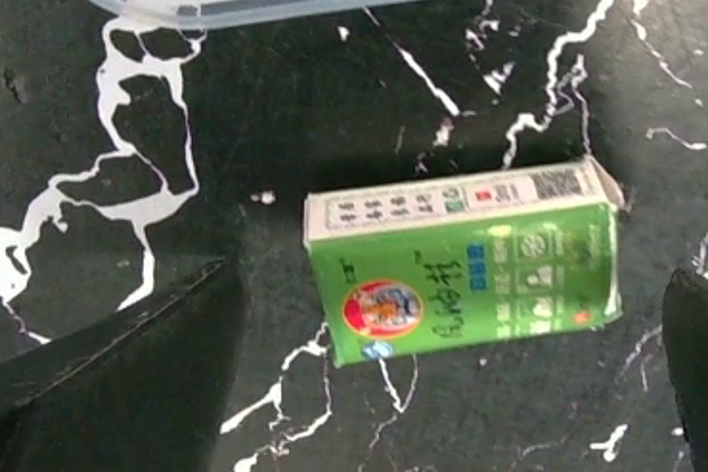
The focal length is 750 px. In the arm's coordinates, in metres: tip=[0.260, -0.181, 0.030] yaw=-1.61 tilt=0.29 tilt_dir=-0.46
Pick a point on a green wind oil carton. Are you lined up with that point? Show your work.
Green wind oil carton: pixel (486, 257)
Where the gripper would land: (450, 279)
Error right in the picture ≈ 0.007 m
Error up in the picture ≈ 0.011 m
Picture right, in the arm's axes = (cos(yaw), sin(yaw)) = (cos(-1.61), sin(-1.61)) = (-0.039, -0.999)
Picture up, in the arm's axes = (-sin(yaw), cos(yaw)) = (0.999, -0.039)
Move = error right × picture right + error up × picture up = 0.007 × (-0.039, -0.999) + 0.011 × (0.999, -0.039) = (0.011, -0.007) m
New position = tip + move = (0.260, -0.181) + (0.011, -0.007) = (0.271, -0.188) m
Length of the move = √(0.011² + (-0.007)²) = 0.013 m
Lined up (within 0.02 m)? 0.013 < 0.02, so yes
